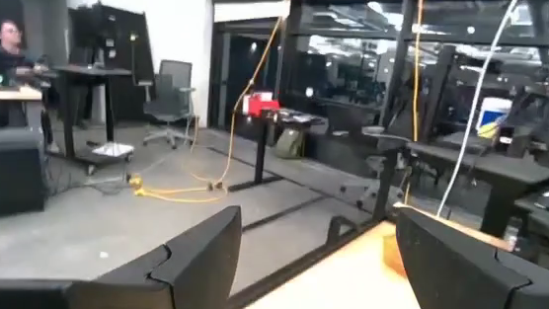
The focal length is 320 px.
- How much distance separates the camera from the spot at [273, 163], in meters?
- 4.287 m.
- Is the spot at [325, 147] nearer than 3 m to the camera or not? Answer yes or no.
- No.
